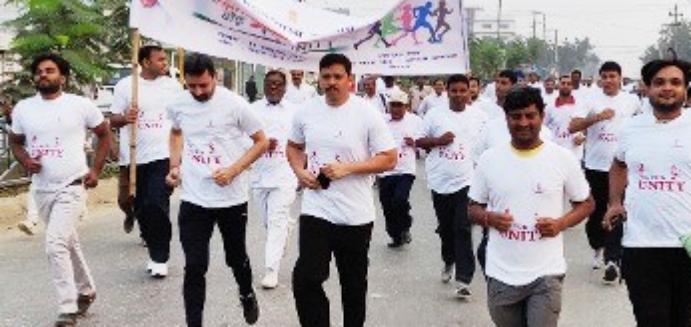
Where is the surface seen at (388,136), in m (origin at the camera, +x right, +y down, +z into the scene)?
(0.24, -0.15, 6.37)

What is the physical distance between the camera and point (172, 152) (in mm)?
7127

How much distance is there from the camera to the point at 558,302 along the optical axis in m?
5.20

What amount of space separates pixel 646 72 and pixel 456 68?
235 centimetres

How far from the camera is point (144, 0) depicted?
7.58m

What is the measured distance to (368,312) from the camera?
828cm

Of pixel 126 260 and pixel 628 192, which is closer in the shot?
pixel 628 192

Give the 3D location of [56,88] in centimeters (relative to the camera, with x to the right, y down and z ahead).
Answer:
(-183, -47, 762)

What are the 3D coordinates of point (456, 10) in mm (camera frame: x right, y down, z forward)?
(884, -1212, 9164)

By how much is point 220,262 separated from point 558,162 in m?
5.58

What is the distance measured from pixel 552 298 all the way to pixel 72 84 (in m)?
11.5

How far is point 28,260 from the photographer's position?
1054 cm

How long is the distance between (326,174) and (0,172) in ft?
30.7

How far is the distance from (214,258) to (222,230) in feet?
12.4

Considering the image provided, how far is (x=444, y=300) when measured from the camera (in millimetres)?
8729

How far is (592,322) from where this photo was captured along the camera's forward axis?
7.90 m

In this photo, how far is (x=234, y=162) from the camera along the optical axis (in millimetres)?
6865

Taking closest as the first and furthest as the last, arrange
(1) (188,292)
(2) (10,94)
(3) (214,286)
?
(1) (188,292) < (3) (214,286) < (2) (10,94)

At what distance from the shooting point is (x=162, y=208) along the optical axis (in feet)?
30.5

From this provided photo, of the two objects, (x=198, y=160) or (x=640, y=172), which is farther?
(x=198, y=160)

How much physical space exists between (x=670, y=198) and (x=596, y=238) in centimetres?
488

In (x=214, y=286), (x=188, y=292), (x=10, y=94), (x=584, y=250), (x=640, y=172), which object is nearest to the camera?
(x=640, y=172)
